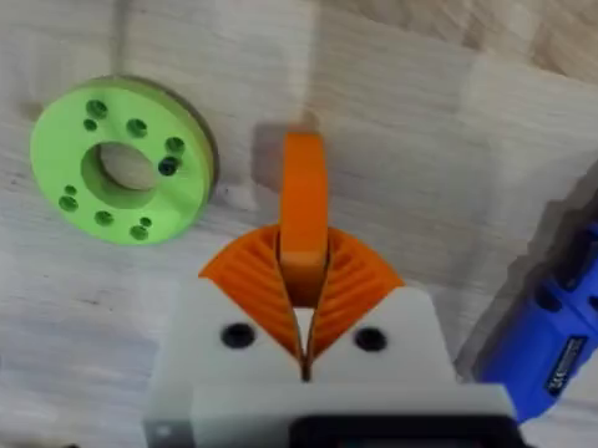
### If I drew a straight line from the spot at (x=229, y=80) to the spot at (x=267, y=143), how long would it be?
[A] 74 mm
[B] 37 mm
B

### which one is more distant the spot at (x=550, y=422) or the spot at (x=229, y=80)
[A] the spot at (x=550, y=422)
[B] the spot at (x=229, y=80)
A

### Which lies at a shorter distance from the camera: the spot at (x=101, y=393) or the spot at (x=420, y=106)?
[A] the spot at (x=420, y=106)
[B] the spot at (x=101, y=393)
A

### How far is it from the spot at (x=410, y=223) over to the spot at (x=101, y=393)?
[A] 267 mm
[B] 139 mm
A

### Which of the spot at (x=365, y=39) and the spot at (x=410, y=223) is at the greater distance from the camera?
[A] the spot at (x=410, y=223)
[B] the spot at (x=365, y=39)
A

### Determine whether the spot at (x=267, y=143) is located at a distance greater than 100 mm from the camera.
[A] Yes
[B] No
A

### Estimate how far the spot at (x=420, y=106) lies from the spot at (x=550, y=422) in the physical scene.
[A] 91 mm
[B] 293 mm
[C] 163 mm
B

